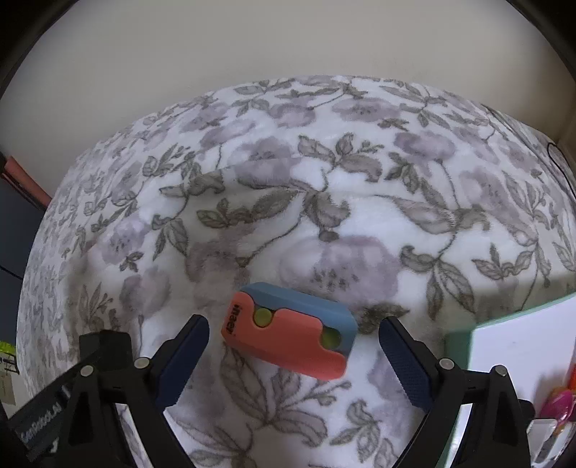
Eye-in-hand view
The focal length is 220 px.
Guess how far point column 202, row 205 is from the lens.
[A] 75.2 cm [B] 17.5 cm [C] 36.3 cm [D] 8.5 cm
B
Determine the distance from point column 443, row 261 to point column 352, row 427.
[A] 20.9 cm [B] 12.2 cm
B
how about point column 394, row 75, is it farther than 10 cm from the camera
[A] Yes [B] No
A
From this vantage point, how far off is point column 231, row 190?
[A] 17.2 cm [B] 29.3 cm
A
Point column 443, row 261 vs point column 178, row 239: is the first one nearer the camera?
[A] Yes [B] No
A
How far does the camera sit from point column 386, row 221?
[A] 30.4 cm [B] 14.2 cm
B
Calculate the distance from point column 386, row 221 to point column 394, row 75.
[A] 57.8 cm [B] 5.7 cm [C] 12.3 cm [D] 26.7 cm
D
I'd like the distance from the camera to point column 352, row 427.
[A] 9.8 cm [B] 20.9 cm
A
